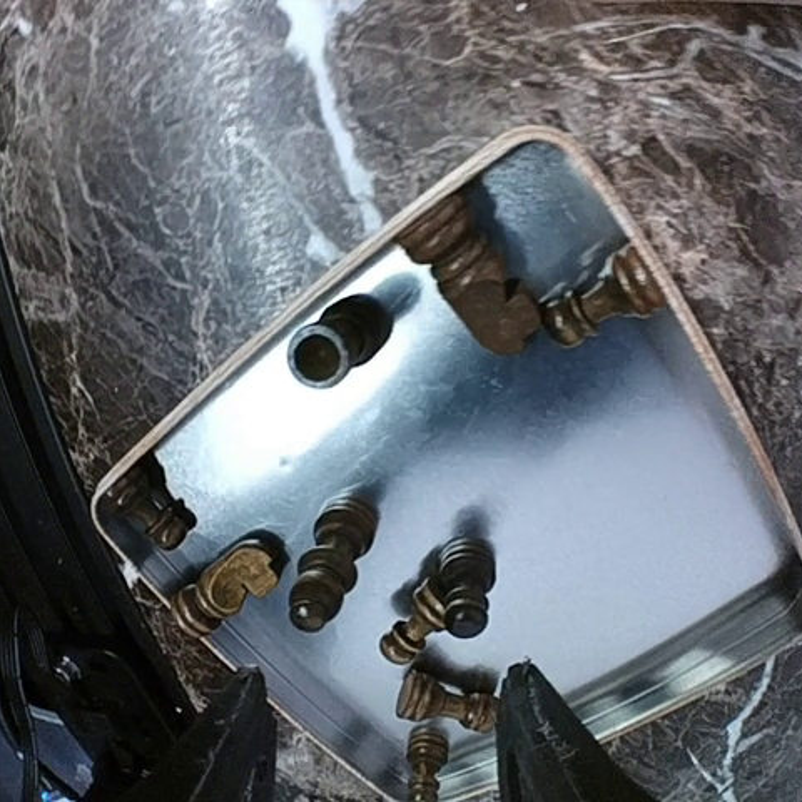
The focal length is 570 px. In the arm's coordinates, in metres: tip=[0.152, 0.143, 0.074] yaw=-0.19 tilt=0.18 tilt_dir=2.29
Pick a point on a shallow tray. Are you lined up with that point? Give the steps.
Shallow tray: pixel (609, 466)
Where the gripper would land: (419, 512)
Offset right in the picture ≈ 0.051 m
Offset up in the picture ≈ 0.017 m
Picture right, in the arm's axes = (cos(yaw), sin(yaw)) = (cos(-0.19), sin(-0.19)) = (0.982, -0.189)
Picture up, in the arm's axes = (-sin(yaw), cos(yaw)) = (0.189, 0.982)
Move = offset right × picture right + offset up × picture up = 0.051 × (0.982, -0.189) + 0.017 × (0.189, 0.982) = (0.053, 0.007) m
Goal = tip + move = (0.152, 0.143) + (0.053, 0.007) = (0.205, 0.150) m
Length of the move = √(0.053² + 0.007²) = 0.053 m
Lined up (within 0.02 m)? 0.053 ≥ 0.02, so no
